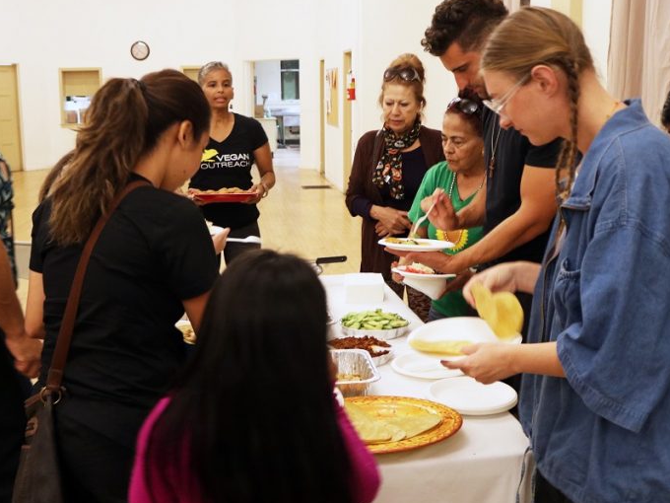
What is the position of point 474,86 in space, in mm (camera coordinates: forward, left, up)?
(2412, -425, 503)

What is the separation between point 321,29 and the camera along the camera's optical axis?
14.6m

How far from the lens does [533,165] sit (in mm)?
2170

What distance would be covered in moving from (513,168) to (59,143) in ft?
51.2

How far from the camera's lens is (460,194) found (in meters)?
2.96

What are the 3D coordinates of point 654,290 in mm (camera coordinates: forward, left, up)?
(1200, -488, -60)

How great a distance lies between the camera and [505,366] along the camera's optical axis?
1.39m

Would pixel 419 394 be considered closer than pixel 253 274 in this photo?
No

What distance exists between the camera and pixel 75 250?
5.19ft

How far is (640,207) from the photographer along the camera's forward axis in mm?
1200

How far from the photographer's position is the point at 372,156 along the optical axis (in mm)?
3742

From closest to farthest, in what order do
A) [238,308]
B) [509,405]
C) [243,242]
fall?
[238,308], [509,405], [243,242]

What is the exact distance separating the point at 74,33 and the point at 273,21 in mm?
4105

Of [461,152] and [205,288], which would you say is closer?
[205,288]

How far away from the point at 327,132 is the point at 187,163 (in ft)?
43.0

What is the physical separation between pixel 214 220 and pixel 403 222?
41.6 inches

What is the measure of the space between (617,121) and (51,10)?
16.5m

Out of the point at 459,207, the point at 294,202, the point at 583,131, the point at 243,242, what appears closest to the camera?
the point at 583,131

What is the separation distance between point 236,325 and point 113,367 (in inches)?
23.8

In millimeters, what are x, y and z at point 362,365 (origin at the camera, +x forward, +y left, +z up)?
(2177, -76, -318)

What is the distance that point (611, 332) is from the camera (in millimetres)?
1205

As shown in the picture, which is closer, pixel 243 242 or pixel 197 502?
pixel 197 502

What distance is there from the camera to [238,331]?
1086 mm
